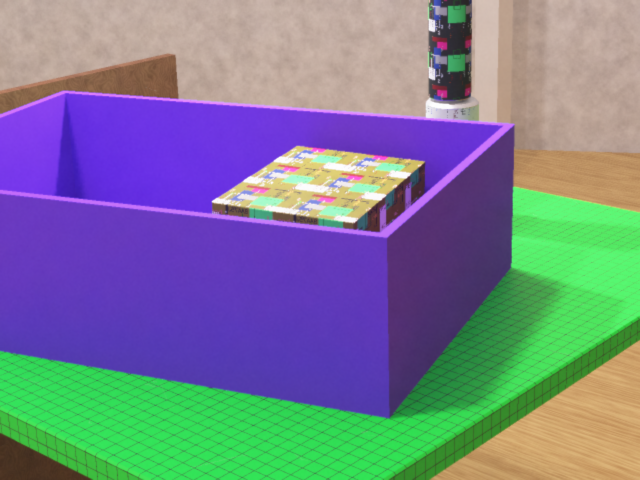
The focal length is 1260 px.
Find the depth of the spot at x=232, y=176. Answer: 5.1 ft
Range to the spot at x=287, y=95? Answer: 16.3 ft
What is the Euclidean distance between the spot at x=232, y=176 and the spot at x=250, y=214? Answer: 0.9 ft
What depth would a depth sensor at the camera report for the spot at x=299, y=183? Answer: 4.5 ft
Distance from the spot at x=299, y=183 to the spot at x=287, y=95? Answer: 12.0 ft
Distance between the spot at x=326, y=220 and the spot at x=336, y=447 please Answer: 0.9 ft
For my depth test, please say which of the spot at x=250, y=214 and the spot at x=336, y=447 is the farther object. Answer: The spot at x=250, y=214
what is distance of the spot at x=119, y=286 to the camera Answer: 3.9 ft
